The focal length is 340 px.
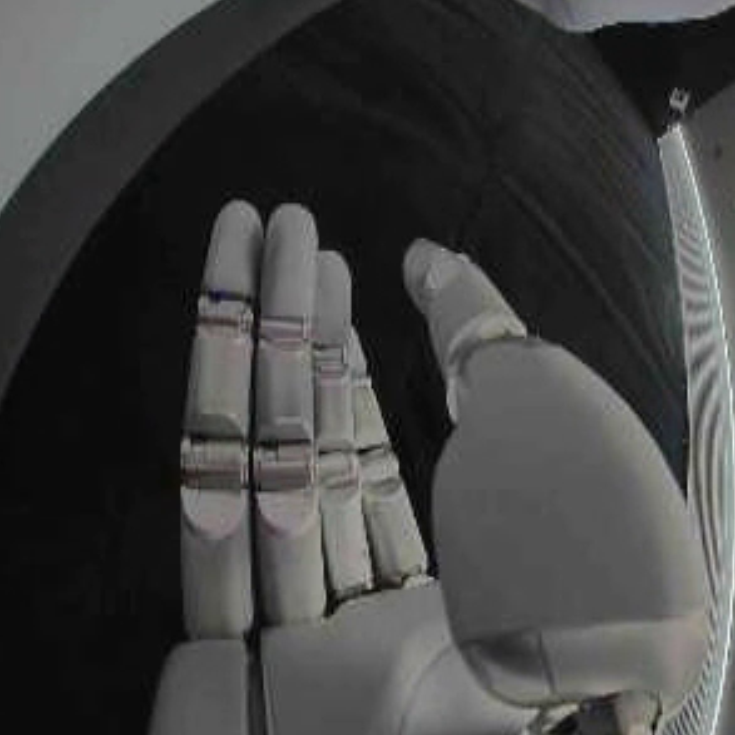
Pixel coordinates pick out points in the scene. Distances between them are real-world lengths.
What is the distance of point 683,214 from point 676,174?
413 mm

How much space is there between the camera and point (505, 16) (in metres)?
1.14

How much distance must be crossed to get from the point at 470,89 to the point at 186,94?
0.90m

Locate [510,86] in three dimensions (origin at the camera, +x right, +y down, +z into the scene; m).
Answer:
(0.460, -0.798, 0.958)

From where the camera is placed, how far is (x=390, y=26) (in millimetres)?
806

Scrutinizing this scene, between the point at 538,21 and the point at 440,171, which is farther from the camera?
the point at 538,21

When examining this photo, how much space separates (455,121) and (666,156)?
2088mm

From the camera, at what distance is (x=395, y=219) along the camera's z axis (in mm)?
636

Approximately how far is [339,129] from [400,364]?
16.30 inches

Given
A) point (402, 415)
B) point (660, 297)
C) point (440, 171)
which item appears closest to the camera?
point (402, 415)

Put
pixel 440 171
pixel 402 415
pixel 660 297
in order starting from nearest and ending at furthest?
pixel 402 415 → pixel 440 171 → pixel 660 297

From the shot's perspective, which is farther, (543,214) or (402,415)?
(543,214)

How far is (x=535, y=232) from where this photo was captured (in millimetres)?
796

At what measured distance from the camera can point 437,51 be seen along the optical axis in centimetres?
85.7

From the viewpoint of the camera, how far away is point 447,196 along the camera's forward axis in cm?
70.8

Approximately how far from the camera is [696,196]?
1286 millimetres

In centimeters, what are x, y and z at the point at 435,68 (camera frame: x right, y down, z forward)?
(16.5, -69.3, 82.4)

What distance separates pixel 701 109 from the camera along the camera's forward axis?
1397 millimetres

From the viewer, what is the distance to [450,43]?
898 mm

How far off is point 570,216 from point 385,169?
62.4 centimetres

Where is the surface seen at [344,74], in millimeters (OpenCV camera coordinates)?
(-74, -546, 688)

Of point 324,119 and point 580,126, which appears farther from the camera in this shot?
point 580,126

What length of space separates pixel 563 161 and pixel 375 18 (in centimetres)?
71.5
